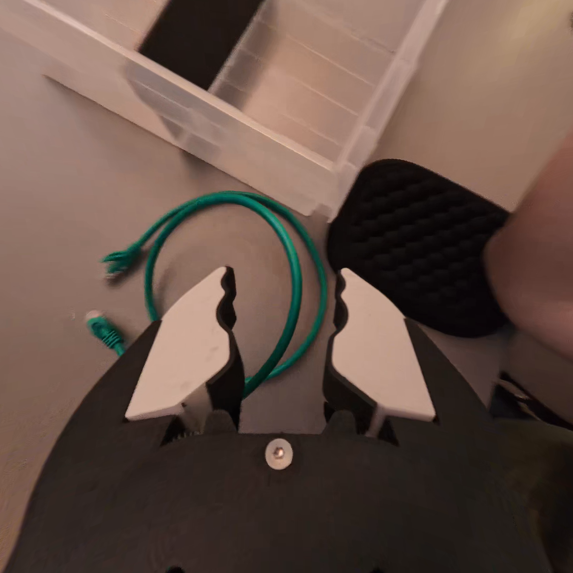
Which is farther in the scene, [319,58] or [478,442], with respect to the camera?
[319,58]

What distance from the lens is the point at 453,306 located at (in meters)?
0.209

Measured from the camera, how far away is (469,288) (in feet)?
0.691

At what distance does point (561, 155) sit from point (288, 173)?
0.520 feet

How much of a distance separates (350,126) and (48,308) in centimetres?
30.9

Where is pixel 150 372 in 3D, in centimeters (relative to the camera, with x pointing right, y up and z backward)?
(-4.0, -2.5, -7.1)

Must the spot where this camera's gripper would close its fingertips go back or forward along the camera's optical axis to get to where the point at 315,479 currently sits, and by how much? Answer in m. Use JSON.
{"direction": "back", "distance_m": 0.098}

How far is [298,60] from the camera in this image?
22.8cm

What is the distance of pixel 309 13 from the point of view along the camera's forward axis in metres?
0.231

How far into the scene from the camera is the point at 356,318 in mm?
91

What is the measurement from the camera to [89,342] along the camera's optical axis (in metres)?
0.199

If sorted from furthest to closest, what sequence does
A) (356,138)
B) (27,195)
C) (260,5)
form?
1. (260,5)
2. (27,195)
3. (356,138)

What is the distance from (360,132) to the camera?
18.2 cm

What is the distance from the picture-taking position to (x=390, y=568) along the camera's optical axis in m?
0.037

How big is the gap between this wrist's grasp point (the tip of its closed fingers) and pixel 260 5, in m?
0.265

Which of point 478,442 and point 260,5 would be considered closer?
point 478,442

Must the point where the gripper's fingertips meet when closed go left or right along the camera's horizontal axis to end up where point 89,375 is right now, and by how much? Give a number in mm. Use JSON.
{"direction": "left", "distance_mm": 162}

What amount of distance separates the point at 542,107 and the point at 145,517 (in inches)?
16.33

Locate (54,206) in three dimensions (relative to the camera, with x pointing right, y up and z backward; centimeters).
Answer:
(-19.7, 6.8, -20.4)

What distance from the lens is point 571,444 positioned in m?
0.288

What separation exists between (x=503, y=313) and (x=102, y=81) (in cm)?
35.4

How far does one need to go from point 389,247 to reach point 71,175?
28.1cm

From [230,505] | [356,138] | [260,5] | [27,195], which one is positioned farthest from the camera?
[260,5]

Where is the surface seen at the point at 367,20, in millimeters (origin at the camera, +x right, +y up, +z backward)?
(78, 258, -233)

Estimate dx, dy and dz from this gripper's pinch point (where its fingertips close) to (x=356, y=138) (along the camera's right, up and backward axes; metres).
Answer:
(0.054, 0.103, -0.038)

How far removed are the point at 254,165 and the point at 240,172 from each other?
1.29 inches

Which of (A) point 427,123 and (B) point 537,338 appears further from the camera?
(A) point 427,123
